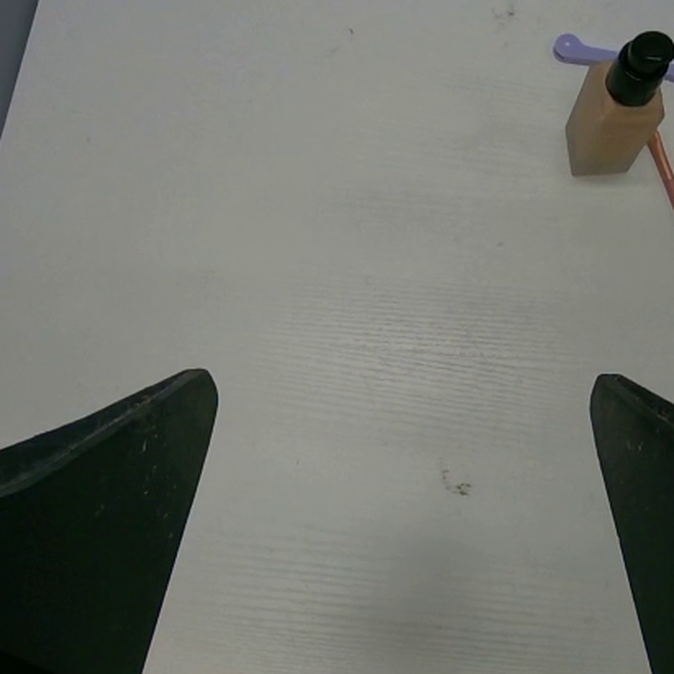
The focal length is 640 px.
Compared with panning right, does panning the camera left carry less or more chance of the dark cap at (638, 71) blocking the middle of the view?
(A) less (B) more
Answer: (A) less
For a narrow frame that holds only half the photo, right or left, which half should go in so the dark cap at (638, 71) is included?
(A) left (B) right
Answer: (B) right
